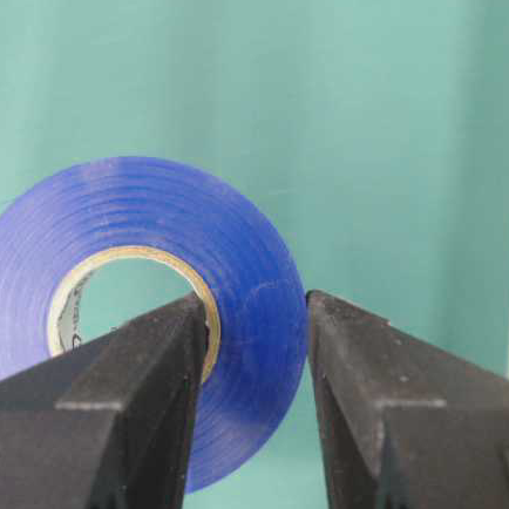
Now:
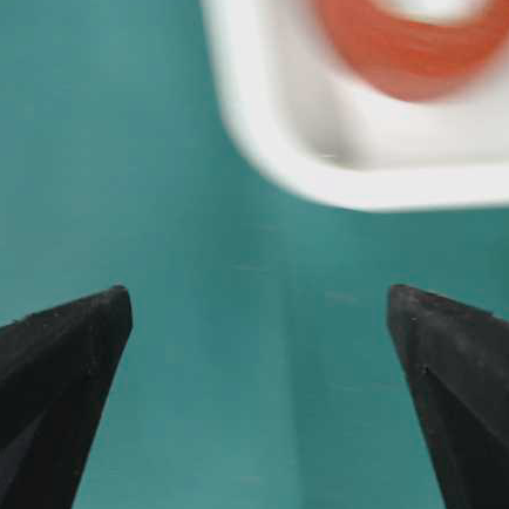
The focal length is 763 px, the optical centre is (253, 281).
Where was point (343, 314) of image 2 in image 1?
out of view
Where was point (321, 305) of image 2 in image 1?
out of view
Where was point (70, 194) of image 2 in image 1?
out of view
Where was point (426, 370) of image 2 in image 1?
on the gripper
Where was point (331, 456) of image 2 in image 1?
out of view
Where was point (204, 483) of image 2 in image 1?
out of view
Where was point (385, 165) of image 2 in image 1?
out of view
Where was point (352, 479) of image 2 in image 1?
out of view
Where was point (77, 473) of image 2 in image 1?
on the gripper
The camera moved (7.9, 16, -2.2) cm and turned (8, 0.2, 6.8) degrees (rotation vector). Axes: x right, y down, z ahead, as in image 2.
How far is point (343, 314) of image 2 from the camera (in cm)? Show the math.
In image 1: out of view, so can't triangulate
Estimated depth ≈ 24.4 cm
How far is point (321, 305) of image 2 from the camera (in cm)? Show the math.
In image 1: out of view, so can't triangulate
Estimated depth ≈ 24.5 cm
